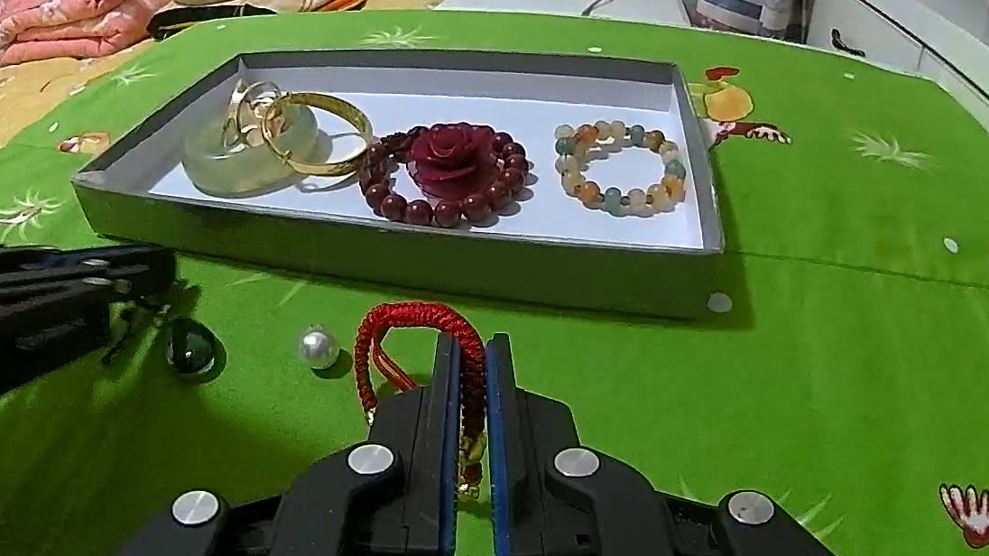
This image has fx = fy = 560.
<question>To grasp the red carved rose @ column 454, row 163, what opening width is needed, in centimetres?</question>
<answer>Roughly 4.0 centimetres.</answer>
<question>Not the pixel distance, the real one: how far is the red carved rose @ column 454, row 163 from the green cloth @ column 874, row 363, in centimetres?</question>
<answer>That's roughly 19.2 centimetres.</answer>
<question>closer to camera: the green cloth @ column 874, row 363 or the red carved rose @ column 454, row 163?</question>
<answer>It looks like the green cloth is nearer.</answer>
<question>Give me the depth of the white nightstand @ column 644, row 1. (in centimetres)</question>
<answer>110.4 centimetres from the camera.</answer>
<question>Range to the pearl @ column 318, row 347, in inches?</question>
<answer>It's about 6.9 inches away.</answer>
